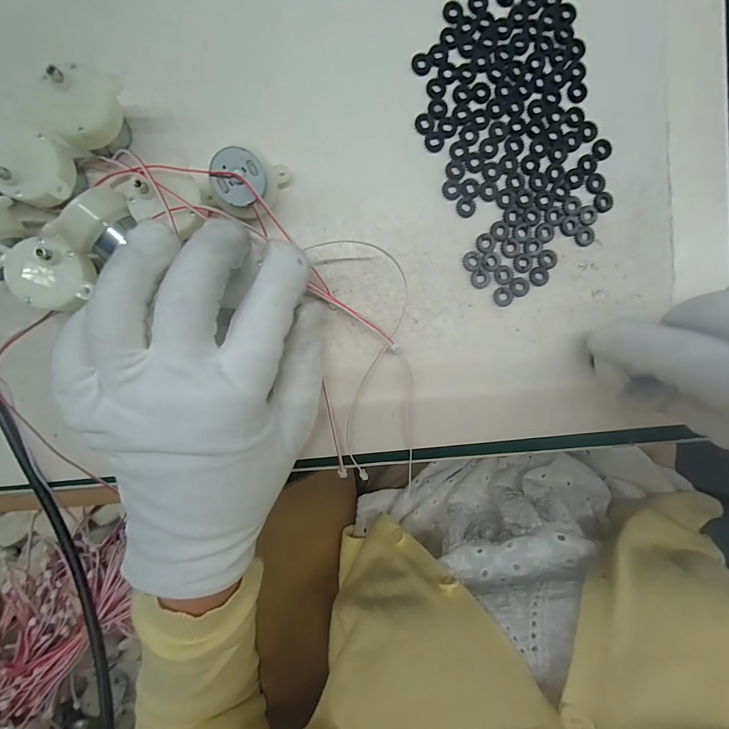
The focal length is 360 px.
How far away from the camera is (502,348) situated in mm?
199

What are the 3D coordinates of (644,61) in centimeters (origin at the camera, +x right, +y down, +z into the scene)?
(15.3, -16.5, 19.7)

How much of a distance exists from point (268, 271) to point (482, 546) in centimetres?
22.0

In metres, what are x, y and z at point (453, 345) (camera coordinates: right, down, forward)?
(0.049, -0.010, 0.198)

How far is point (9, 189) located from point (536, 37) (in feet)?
0.885

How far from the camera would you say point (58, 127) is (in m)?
0.163

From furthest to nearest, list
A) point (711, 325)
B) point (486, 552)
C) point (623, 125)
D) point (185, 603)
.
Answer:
point (486, 552), point (623, 125), point (185, 603), point (711, 325)

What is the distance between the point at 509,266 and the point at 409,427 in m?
0.104

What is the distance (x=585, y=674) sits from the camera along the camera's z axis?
0.522 feet

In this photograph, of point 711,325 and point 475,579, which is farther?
point 475,579

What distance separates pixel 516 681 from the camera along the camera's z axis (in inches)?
6.48

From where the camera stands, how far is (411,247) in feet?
0.645

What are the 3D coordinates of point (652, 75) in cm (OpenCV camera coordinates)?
(15.7, -15.8, 19.7)

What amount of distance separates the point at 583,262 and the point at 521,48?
0.118 metres

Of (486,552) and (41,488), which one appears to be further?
(486,552)

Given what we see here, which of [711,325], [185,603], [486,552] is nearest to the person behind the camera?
[711,325]

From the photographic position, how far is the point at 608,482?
1.064 ft

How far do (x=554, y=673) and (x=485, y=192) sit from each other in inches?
9.43

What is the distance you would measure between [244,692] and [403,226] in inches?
12.55

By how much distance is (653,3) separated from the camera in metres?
0.193

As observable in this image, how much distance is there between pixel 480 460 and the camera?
1.112 feet

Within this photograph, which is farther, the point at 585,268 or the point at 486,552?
the point at 486,552

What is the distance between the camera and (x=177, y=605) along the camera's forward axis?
17.6cm
